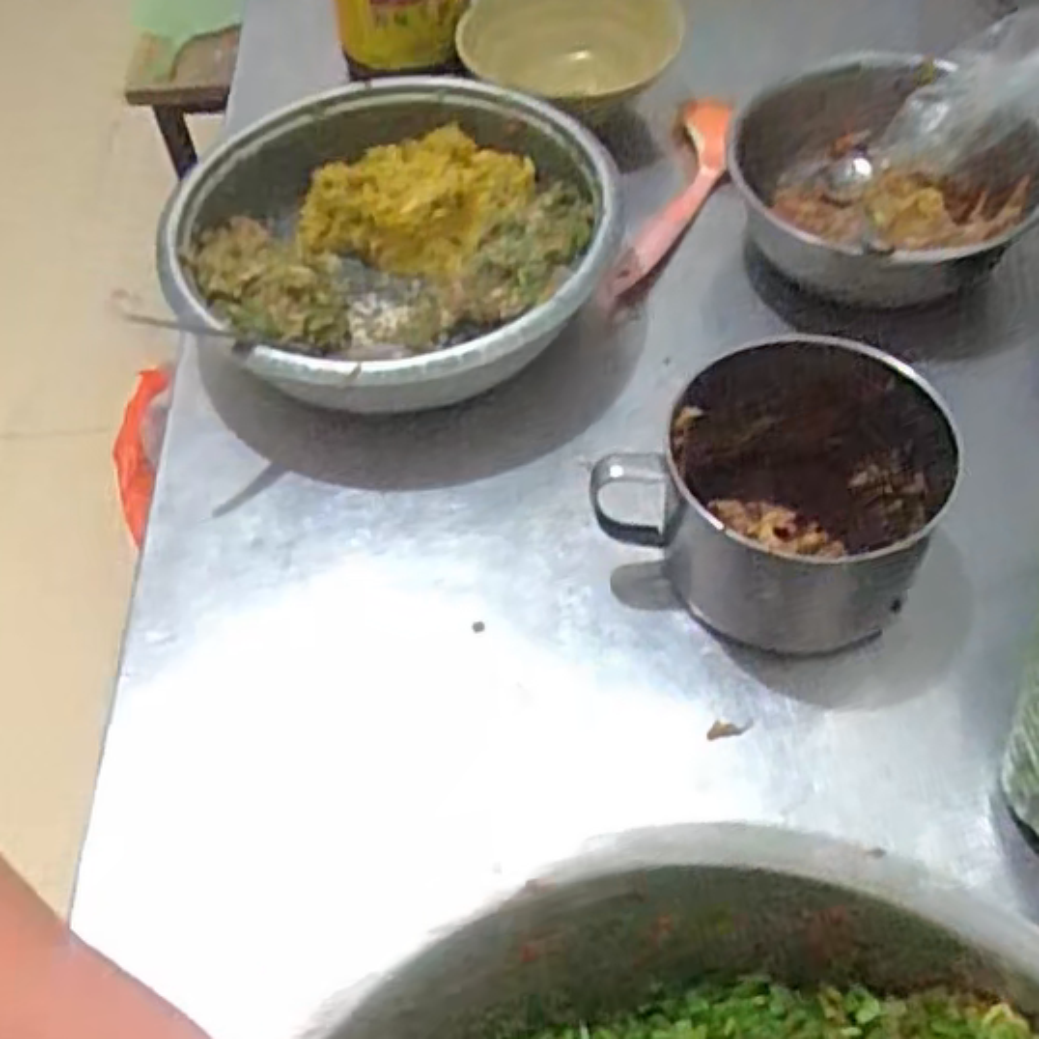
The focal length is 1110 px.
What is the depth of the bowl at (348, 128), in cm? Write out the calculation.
Edges: (156, 246), (618, 246)
True size across the line of sight ≈ 30.6 cm
Size in the image = 618 - 156 = 462 px
Depth = focal length · true size / size in the image = 1110 · 30.6 / 462 = 73.5 cm
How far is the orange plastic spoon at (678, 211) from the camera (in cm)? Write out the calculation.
Edges: (704, 98), (613, 306)
True size across the line of sight ≈ 16.3 cm
Size in the image = √((704 - 613)² + (306 - 98)²) = 227 px
Depth = focal length · true size / size in the image = 1110 · 16.3 / 227 = 79.7 cm
